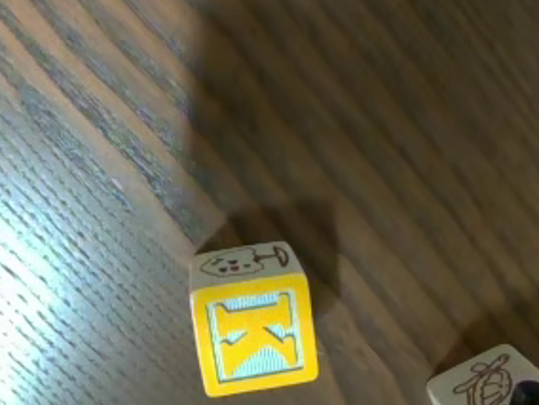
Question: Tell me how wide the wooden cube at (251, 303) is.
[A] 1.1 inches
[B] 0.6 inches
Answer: A

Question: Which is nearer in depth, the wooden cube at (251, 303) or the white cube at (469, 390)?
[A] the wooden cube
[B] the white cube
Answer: A

